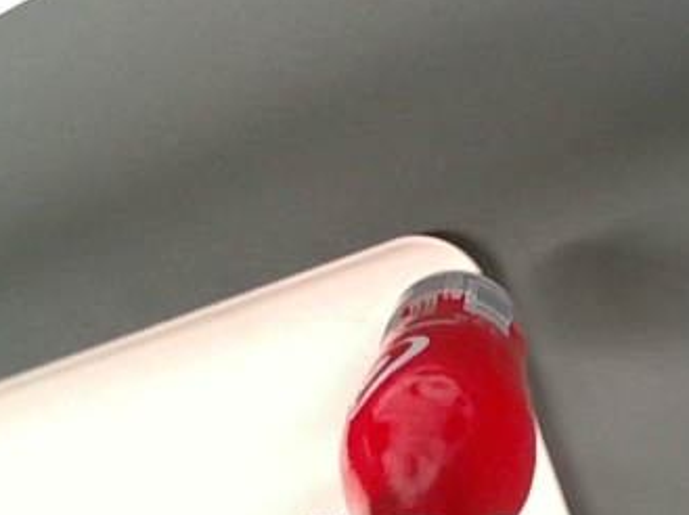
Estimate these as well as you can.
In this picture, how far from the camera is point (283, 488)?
approximately 42.2 centimetres
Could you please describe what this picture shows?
A shiny red bottle-like object with a grey band at one end is on a smooth white tray-like object with a rounded corner, against a grey background.
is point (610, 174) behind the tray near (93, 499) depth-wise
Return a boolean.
false
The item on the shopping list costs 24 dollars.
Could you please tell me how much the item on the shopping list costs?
24 dollars
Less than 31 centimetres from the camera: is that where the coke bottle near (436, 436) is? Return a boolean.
true
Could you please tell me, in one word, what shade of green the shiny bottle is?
Red
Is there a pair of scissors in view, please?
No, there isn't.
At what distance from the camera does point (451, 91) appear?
approximately 37.8 centimetres
